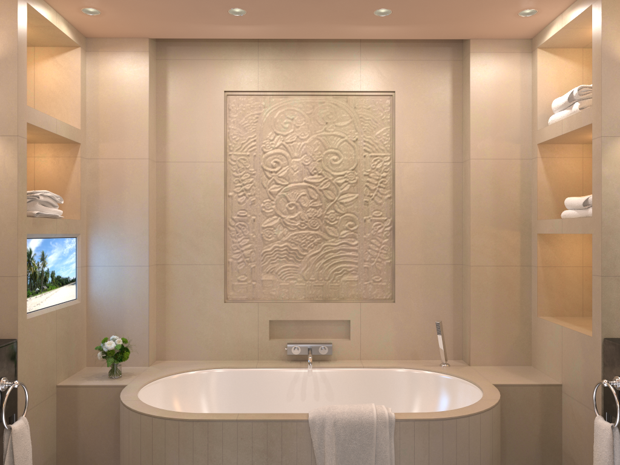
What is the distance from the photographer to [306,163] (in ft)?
11.1

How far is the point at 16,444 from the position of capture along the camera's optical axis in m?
2.26

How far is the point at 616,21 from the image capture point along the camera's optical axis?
8.07ft

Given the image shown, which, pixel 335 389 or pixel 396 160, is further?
pixel 396 160

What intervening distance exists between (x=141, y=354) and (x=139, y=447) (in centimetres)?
87

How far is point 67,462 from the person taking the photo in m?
2.82

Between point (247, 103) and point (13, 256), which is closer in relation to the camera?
point (13, 256)

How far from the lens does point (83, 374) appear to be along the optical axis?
3026mm

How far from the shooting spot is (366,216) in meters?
3.39

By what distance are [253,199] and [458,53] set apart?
158 cm

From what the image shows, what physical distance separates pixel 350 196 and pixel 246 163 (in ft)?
2.27

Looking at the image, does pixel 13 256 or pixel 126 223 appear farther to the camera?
pixel 126 223

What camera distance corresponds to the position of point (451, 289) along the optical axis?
337 cm

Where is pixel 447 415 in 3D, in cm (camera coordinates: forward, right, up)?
(235, 60, -80)

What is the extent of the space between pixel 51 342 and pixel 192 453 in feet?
3.34

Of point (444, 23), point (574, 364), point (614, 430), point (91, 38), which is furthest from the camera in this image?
point (91, 38)

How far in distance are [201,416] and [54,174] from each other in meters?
1.72

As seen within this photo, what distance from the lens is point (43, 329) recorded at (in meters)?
2.68

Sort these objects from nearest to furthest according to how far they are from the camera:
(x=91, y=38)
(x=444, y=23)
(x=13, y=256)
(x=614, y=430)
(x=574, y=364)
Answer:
(x=614, y=430), (x=13, y=256), (x=574, y=364), (x=444, y=23), (x=91, y=38)

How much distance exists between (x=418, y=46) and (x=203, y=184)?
1604 mm

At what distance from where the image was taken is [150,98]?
3.23 metres

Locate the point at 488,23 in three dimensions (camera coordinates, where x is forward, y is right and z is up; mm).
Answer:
(2977, 989, 1160)

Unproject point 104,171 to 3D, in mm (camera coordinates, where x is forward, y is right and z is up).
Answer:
(3199, -1225, 366)
